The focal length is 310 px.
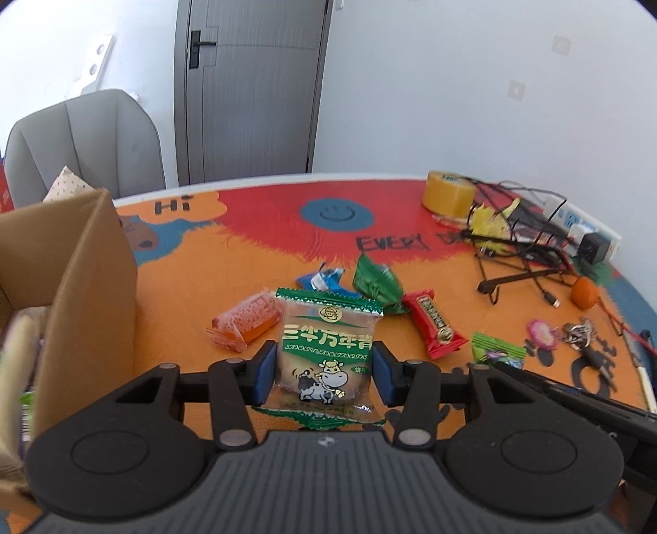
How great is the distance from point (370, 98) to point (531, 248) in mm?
1127

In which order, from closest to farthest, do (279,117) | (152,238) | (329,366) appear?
1. (329,366)
2. (152,238)
3. (279,117)

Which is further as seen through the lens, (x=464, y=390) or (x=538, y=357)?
(x=538, y=357)

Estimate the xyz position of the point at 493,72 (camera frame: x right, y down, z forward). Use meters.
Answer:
(0.472, -0.569, 0.616)

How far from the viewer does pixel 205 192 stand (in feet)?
1.314

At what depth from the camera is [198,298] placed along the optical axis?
244 mm

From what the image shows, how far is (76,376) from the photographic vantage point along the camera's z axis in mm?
88

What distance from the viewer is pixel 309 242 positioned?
1.073 ft

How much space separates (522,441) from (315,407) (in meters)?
0.096

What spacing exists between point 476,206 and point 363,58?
3.706ft

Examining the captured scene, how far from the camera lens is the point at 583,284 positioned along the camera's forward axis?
0.943ft

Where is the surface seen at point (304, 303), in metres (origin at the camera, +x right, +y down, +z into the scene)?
(-0.010, 0.014, 0.154)

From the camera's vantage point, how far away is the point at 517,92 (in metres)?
0.575

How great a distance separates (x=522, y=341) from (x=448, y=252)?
144 millimetres

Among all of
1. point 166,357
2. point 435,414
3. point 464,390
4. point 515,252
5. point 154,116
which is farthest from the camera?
point 154,116

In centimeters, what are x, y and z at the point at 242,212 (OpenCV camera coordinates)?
(-10.3, -7.8, 36.4)

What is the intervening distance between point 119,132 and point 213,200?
1.813 feet

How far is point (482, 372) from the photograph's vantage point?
0.296 ft

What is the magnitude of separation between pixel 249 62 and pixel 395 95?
0.903m

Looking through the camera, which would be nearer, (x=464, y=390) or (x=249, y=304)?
(x=464, y=390)

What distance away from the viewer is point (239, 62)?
1348 mm

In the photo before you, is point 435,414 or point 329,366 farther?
point 329,366

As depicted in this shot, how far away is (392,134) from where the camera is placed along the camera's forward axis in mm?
1128
